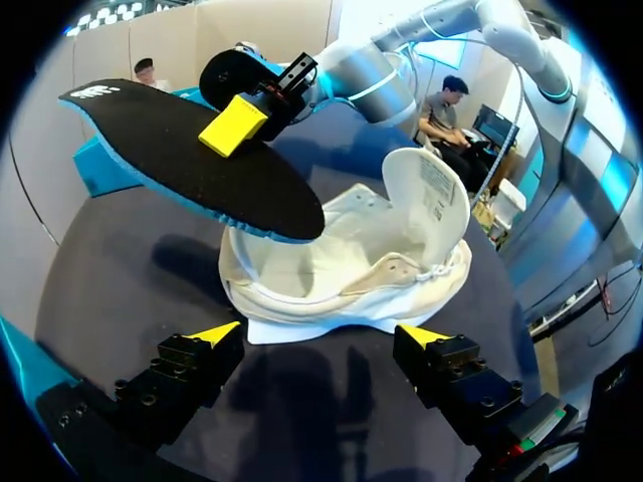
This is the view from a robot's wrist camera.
The camera is separated from the spot at pixel (401, 246) by two hundred three millimetres.
The camera depth at the spot at pixel (463, 322) is two hundred twenty-three millimetres.
In terms of distance to the camera, between the spot at pixel (305, 387) and the spot at pixel (492, 226) the larger belongs to the spot at pixel (492, 226).
Of the two, the spot at pixel (240, 103) and the spot at pixel (464, 178), the one nearest the camera is the spot at pixel (240, 103).
The distance separating the spot at pixel (305, 387) and the spot at pixel (492, 226) is roughly one thousand nine hundred thirty-two millimetres.
Between the spot at pixel (419, 114) and the spot at pixel (463, 322), the distance is one thousand nine hundred seventeen millimetres.
As the crow flies, the spot at pixel (401, 246) to the spot at pixel (240, 103) is one hundred eighty-seven millimetres.
The distance from the camera to the spot at pixel (419, 114) is one thousand four hundred seventy-nine millimetres.
